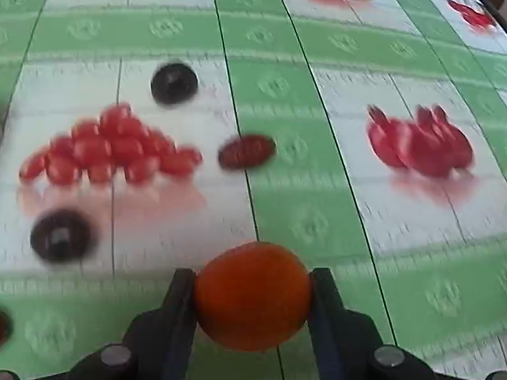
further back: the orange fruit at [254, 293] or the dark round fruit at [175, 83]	The dark round fruit.
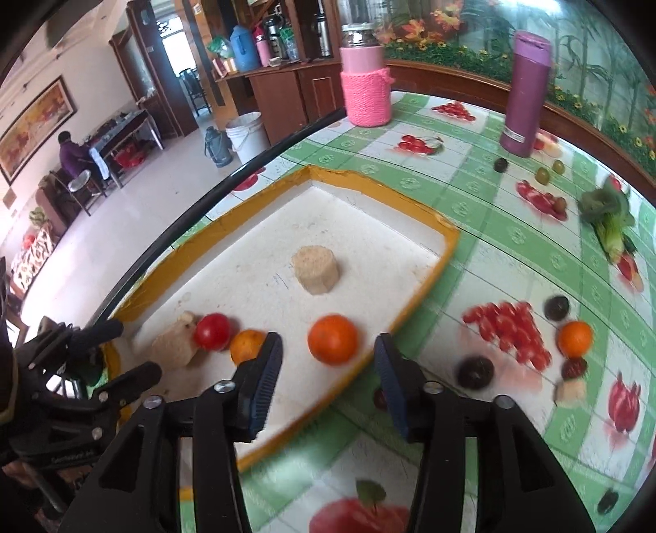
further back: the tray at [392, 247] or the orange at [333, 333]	The tray.
